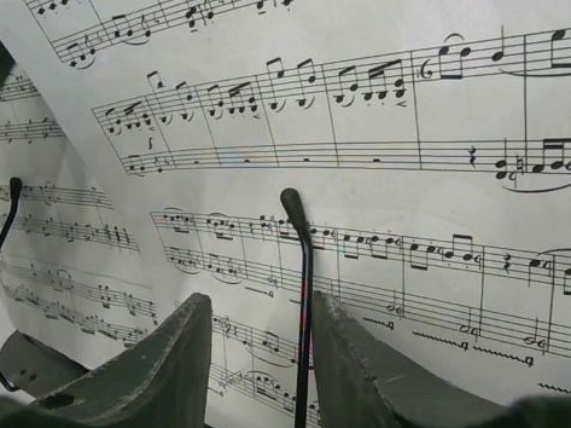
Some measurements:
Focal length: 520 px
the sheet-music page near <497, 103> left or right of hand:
Right
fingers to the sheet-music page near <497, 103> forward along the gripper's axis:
0.4 inches
